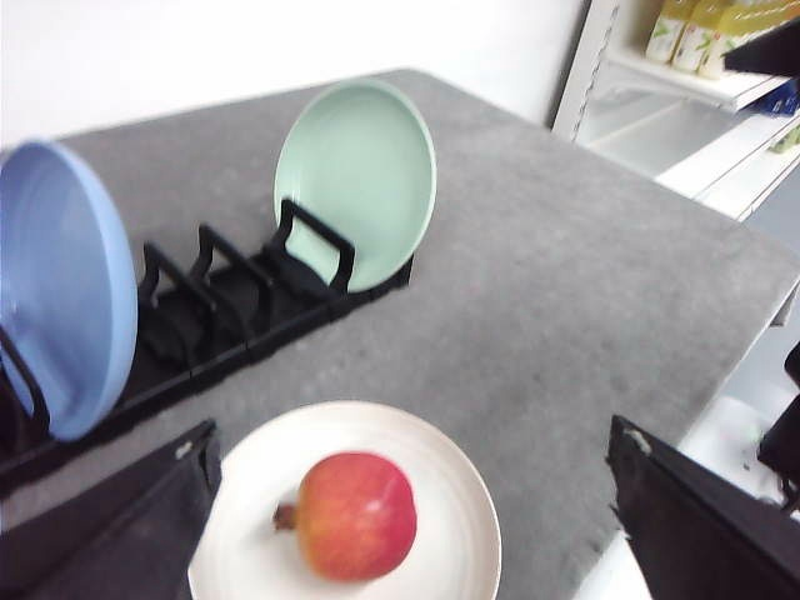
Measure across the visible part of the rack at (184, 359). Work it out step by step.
Physical size ≈ 12.9 cm
Edges: (145, 261), (211, 386)
Size in the image = √((211 - 145)² + (386 - 261)²) = 141 px
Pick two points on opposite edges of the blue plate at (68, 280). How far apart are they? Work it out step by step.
Physical size ≈ 19.1 cm
Edges: (68, 151), (68, 439)
Size in the image = 439 - 151 = 288 px
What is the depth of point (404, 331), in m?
0.568
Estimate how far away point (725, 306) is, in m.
0.684
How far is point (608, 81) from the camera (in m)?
1.642
